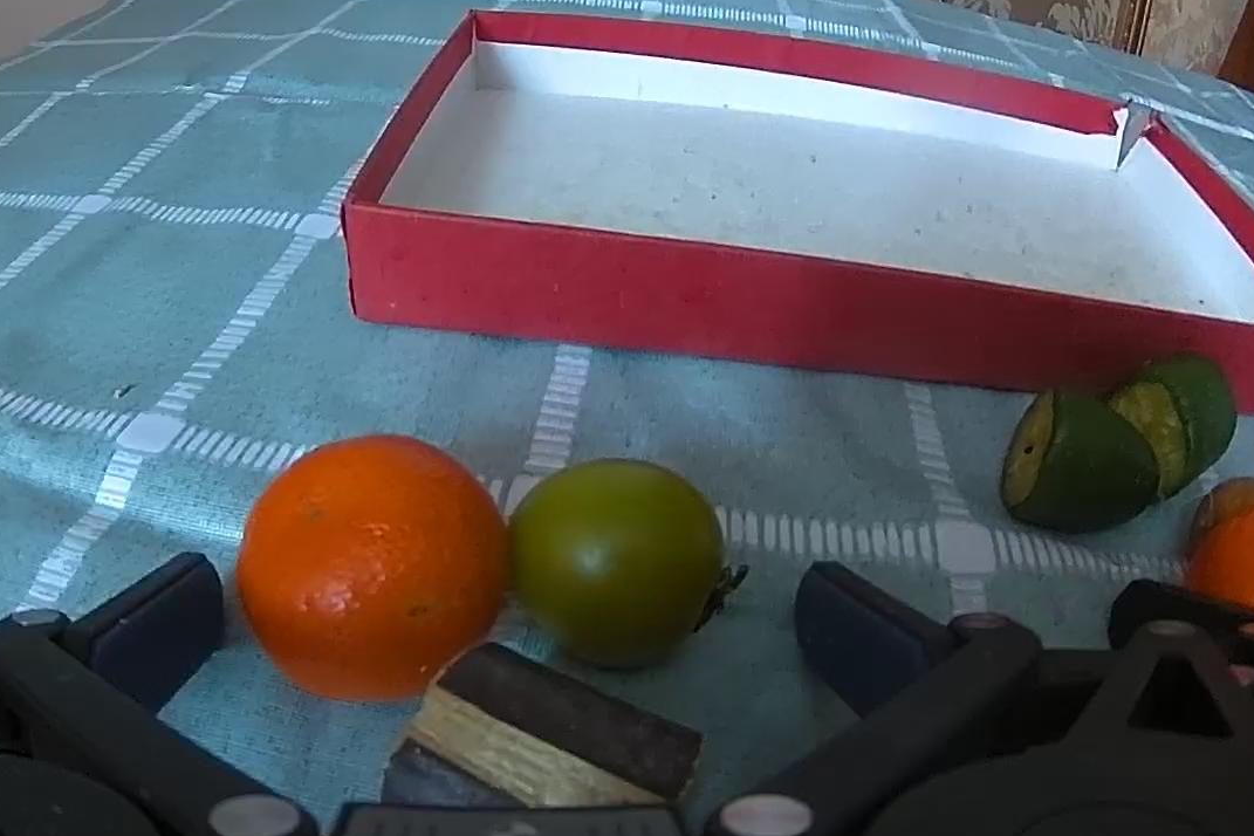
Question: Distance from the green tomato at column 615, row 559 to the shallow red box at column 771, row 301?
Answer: 9.2 centimeters

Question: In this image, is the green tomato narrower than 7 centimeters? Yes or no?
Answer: yes

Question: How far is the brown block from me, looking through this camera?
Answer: 10.1 centimeters

